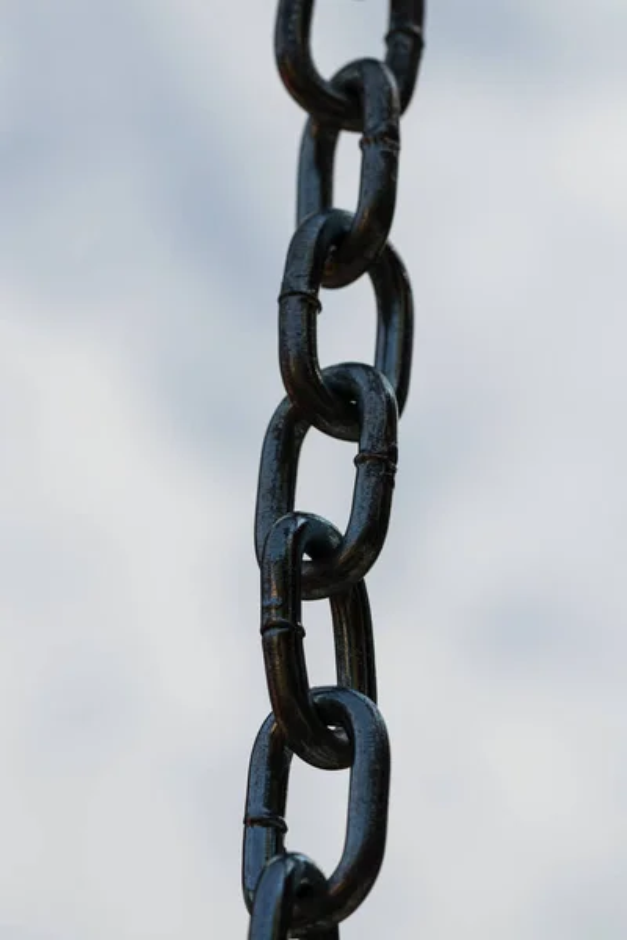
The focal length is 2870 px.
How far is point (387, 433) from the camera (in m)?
0.55
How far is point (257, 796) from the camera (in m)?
0.54
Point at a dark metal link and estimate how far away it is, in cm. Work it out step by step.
Location: (290, 638)
Edge pixels: (297, 513), (328, 770)
Size in pixels = √((328 - 297)² + (770 - 513)²) = 259 px
Actual size ≈ 4.8 cm
Distance from the camera = focal length · actual size / size in pixels = 2870 · 4.8 / 259 = 53.2 cm
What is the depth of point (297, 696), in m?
0.53
